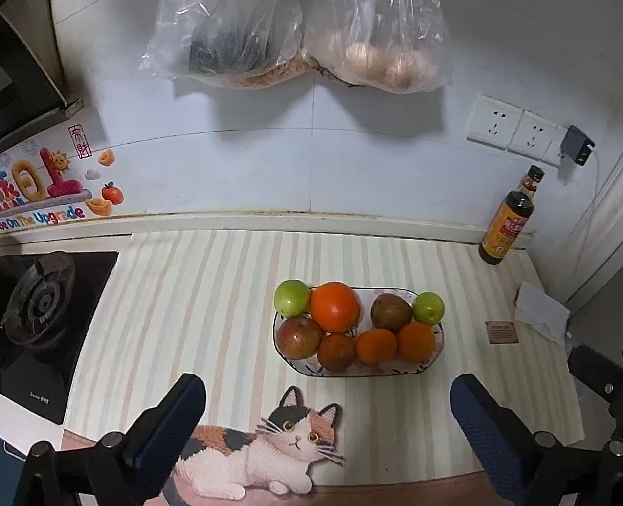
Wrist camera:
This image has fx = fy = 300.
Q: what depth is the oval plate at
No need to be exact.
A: 41 cm
